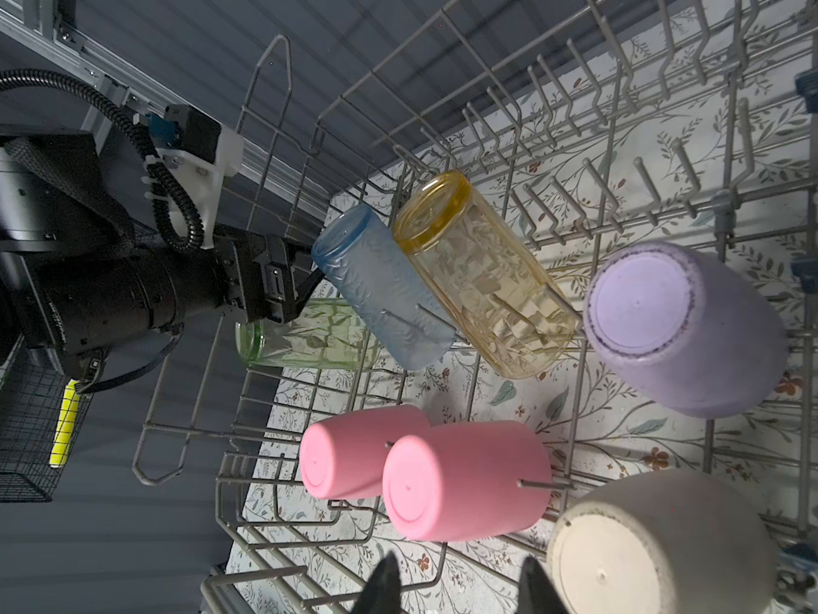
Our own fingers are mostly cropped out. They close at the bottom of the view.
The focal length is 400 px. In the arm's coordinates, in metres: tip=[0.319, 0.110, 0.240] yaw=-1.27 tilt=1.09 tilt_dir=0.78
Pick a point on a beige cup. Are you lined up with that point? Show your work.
Beige cup: at (658, 564)
Spot straight below the gripper: (463, 579)
Gap right in the image ≈ 0.018 m
Gap up in the image ≈ 0.003 m
Image right, in the arm's axes = (cos(yaw), sin(yaw)) = (cos(-1.27), sin(-1.27)) = (0.296, -0.955)
Image up, in the arm's axes = (-sin(yaw), cos(yaw)) = (0.955, 0.296)
Move = gap right × image right + gap up × image up = 0.018 × (0.296, -0.955) + 0.003 × (0.955, 0.296) = (0.008, -0.016) m
New position = tip + move = (0.319, 0.110) + (0.008, -0.016) = (0.327, 0.094) m
Length of the move = √(0.008² + (-0.016)²) = 0.018 m
Lined up (within 0.02 m)? 0.018 < 0.02, so yes
